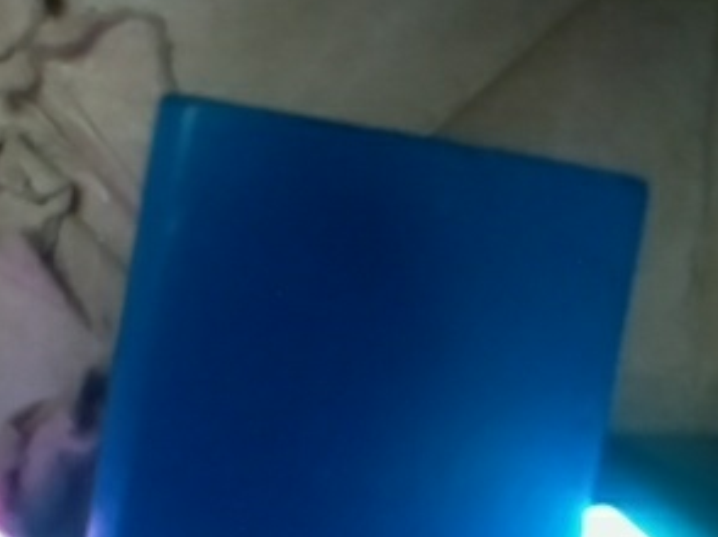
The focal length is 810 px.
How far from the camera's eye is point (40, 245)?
5.6cm

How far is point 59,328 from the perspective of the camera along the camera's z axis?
57 mm

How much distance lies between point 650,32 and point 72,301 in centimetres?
4.7

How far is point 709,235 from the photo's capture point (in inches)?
2.50

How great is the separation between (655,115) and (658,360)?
0.02 meters

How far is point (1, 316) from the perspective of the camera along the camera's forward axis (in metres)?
0.06

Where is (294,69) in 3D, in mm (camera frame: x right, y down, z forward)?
(-4, -14, 57)

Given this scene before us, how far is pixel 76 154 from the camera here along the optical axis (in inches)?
2.18

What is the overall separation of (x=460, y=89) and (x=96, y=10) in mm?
27

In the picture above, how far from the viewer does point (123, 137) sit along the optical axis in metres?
0.06

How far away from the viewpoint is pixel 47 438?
59mm

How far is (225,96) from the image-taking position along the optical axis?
5.6 centimetres

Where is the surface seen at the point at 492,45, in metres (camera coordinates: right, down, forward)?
(0.010, -0.016, 0.059)
